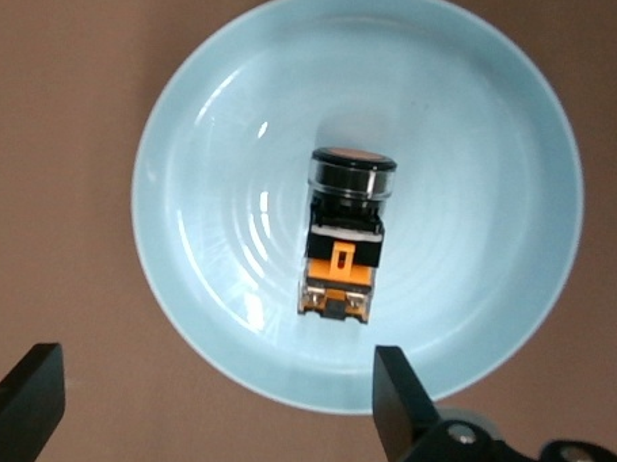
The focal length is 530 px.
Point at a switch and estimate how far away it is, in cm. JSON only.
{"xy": [346, 239], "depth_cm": 20.4}
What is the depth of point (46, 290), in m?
0.268
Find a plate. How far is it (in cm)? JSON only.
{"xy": [214, 186], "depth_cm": 23.9}
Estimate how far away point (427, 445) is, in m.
0.102
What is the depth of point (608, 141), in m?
0.222
